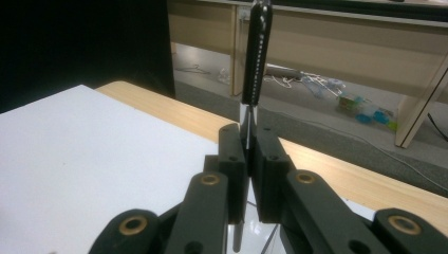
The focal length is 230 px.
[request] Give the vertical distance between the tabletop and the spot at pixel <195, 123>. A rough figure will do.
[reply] Approx. 0 inches
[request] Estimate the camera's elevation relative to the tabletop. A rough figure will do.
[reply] Approx. 9 inches
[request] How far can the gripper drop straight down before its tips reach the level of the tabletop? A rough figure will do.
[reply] Approx. 7 inches
